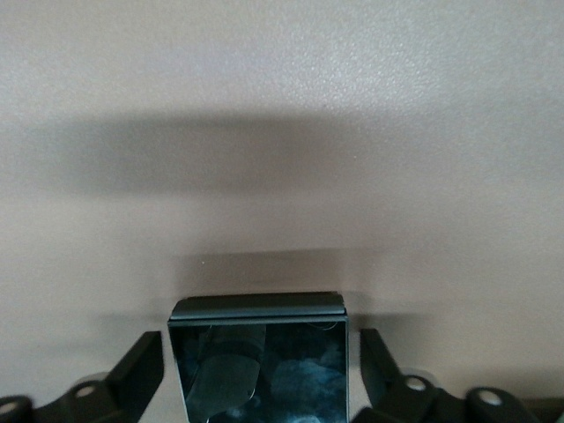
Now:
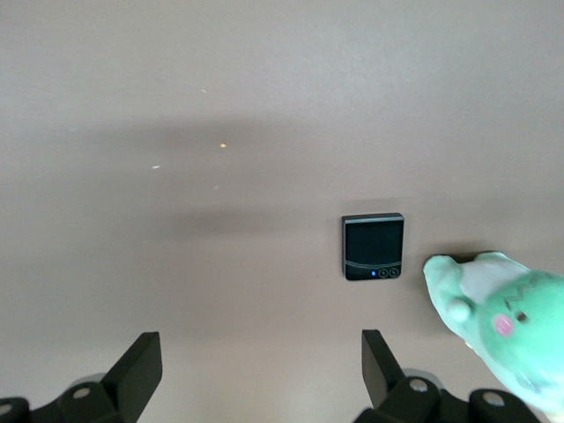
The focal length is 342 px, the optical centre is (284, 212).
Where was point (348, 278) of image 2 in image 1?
out of view
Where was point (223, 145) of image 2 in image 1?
out of view
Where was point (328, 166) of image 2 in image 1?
[107, 154]
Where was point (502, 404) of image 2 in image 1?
on the gripper
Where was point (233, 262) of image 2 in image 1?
out of view
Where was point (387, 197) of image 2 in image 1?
[291, 248]
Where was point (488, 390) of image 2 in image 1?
on the gripper
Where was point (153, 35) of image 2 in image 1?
out of view
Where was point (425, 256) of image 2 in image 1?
hidden
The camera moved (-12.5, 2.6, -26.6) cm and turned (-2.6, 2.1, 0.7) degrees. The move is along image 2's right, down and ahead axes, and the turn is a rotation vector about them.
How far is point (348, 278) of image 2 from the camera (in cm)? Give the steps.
In image 1: out of view, so can't triangulate
Depth by eye ≈ 43.0 cm
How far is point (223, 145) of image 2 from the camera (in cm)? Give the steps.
In image 1: out of view, so can't triangulate
Depth by eye ≈ 38.6 cm
